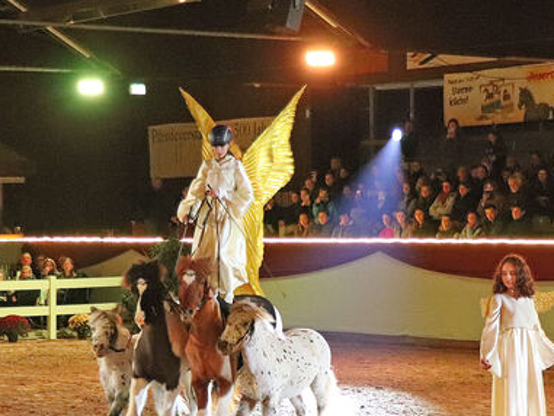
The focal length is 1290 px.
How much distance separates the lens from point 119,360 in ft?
35.4

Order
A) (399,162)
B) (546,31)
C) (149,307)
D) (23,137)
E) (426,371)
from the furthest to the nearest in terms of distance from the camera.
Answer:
(23,137) → (399,162) → (546,31) → (426,371) → (149,307)

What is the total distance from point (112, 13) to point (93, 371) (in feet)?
24.2

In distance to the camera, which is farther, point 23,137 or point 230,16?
point 23,137

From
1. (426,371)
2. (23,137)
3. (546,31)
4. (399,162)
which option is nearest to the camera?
(426,371)

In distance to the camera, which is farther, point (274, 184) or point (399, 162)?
point (399, 162)

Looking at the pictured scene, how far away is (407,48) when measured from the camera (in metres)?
20.7

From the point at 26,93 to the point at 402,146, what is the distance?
10473 mm

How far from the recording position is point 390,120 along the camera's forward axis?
2579 centimetres

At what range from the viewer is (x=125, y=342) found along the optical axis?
10.9 metres

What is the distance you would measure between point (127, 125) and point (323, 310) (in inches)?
417

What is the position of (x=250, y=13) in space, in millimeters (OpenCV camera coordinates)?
(-415, -3076, 20438)

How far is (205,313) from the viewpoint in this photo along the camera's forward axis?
33.8 feet

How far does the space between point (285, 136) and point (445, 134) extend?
12.2m

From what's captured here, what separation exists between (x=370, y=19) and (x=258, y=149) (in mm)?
9056

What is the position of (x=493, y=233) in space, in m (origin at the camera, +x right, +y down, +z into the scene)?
(3.16, 0.37, 18.81)

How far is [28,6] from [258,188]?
45.0 ft

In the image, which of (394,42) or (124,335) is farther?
(394,42)

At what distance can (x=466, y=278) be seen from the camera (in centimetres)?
1838

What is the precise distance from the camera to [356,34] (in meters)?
20.8

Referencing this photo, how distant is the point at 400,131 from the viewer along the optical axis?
24630 millimetres

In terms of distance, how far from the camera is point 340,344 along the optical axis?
64.3 feet

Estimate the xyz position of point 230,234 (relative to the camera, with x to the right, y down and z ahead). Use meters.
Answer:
(-0.41, 0.24, 11.27)
